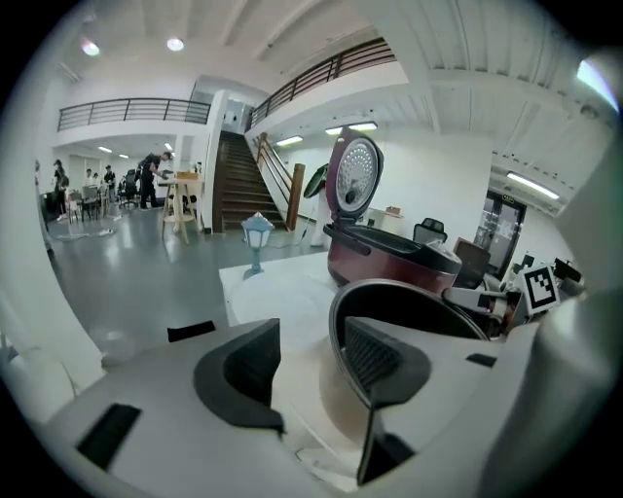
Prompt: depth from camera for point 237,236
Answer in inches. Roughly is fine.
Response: Around 78 inches.

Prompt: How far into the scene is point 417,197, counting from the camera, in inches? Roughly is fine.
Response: I'd say 85 inches.

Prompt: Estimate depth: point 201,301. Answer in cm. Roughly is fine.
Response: 83 centimeters from the camera.

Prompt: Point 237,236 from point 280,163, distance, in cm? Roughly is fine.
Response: Around 196 centimeters.

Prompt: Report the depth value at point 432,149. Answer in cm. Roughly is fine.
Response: Roughly 179 centimeters.

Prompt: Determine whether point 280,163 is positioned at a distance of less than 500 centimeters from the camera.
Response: Yes

